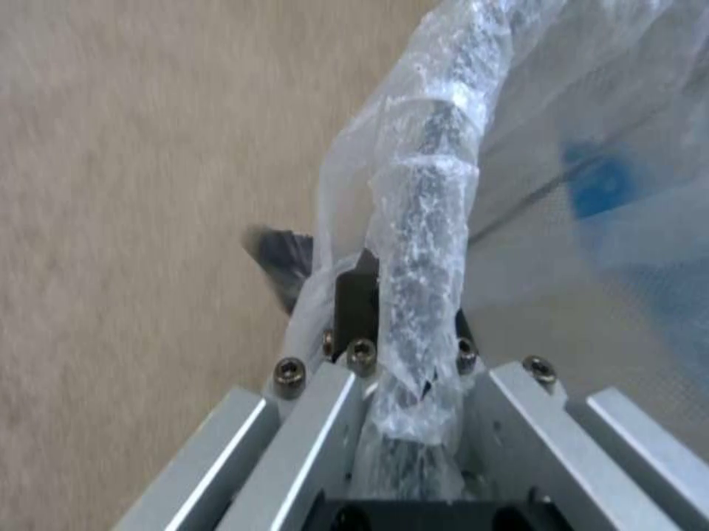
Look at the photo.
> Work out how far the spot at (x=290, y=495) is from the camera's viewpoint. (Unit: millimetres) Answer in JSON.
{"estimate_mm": 62}
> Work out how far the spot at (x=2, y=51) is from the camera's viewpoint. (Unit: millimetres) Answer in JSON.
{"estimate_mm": 361}
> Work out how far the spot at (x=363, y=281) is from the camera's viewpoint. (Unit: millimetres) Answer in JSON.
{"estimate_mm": 119}
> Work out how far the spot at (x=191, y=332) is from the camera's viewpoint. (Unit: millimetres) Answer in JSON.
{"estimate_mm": 328}
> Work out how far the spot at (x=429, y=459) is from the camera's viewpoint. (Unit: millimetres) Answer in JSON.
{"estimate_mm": 91}
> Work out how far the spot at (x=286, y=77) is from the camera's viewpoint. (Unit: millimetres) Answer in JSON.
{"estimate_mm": 402}
